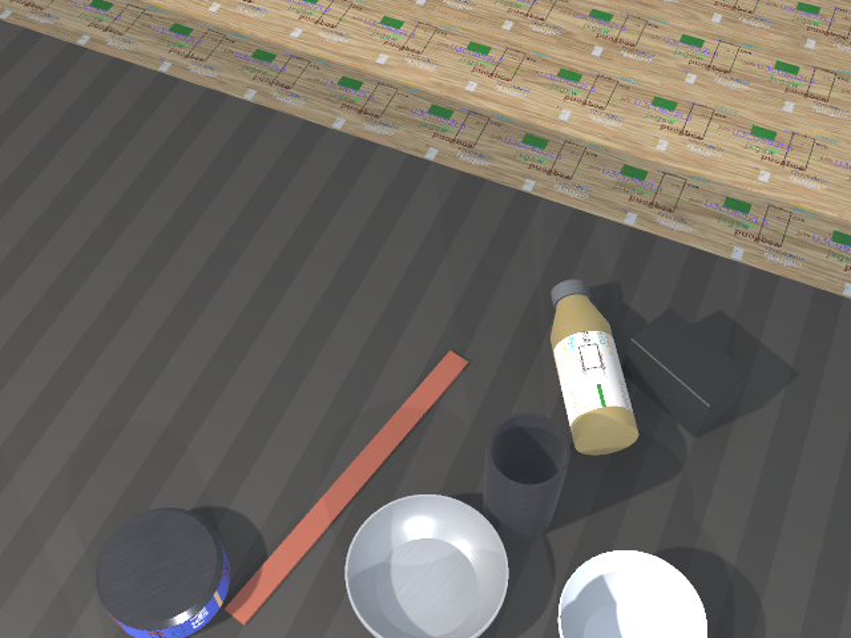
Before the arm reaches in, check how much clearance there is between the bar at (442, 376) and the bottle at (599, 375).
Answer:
6.6 centimeters
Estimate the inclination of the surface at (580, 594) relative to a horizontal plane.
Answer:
62 degrees
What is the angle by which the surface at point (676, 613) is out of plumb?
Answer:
30 degrees
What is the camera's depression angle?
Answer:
56 degrees
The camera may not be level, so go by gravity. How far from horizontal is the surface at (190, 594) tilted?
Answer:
0 degrees
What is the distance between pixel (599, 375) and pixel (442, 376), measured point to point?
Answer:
12.4 centimeters
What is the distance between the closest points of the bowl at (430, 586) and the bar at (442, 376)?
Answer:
3.6 centimeters
